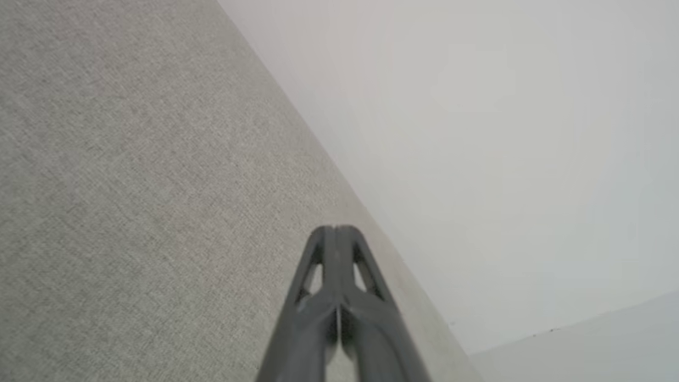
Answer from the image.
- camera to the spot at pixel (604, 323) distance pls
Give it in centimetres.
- about 82 centimetres
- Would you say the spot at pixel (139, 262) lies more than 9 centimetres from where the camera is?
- yes
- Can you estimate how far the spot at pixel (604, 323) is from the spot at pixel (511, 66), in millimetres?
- about 583 millimetres
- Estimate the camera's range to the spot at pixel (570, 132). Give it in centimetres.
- about 60 centimetres
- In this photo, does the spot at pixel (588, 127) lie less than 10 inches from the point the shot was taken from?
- no
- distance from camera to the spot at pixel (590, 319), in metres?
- about 0.81 metres
